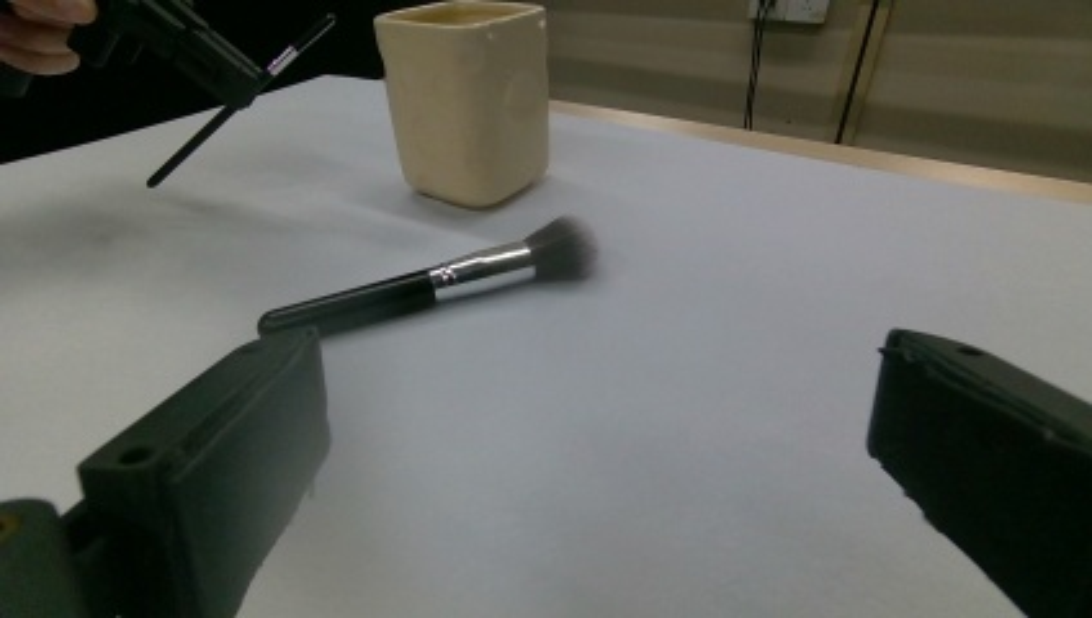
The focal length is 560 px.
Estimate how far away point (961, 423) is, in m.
0.07
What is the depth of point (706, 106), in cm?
150.5
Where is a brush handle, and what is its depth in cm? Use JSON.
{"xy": [387, 299], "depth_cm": 26.1}
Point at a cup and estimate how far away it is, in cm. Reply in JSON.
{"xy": [459, 47], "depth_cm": 29.5}
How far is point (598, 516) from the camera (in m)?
0.18
